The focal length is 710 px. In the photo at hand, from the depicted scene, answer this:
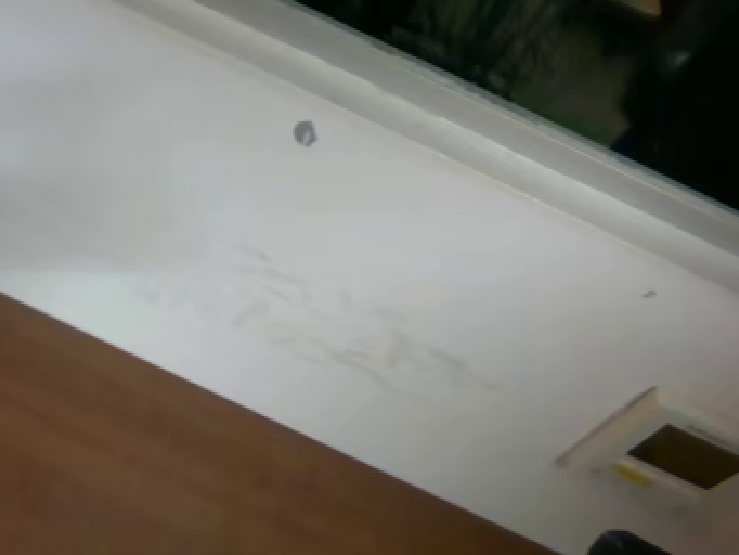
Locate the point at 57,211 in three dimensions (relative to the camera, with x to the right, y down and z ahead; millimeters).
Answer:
(-282, -61, 603)

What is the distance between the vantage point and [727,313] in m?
0.550

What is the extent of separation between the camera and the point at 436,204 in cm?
53.3

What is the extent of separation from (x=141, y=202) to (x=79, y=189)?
0.059 metres

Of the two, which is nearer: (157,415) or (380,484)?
(157,415)

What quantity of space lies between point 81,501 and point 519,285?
0.416 m

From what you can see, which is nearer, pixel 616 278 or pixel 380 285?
pixel 616 278

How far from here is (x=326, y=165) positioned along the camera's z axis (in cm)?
52.6

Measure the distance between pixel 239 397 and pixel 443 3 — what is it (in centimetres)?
42.9

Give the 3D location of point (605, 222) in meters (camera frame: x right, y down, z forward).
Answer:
(0.161, -0.038, 0.523)

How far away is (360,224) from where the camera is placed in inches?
21.82

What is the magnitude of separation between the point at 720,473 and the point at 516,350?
0.206m

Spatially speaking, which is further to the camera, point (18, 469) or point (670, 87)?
point (18, 469)

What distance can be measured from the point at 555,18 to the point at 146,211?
343 mm

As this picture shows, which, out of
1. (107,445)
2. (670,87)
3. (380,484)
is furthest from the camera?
(380,484)

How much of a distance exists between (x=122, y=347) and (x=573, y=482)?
18.43 inches

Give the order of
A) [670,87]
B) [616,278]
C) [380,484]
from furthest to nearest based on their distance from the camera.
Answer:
[380,484]
[616,278]
[670,87]

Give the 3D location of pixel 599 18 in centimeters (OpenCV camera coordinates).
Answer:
(14.4, -16.5, 48.5)

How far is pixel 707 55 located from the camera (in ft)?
1.603

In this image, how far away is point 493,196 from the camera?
20.44 inches

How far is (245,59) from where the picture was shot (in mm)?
485

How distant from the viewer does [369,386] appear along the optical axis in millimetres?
675

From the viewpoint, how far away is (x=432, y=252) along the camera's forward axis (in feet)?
1.836
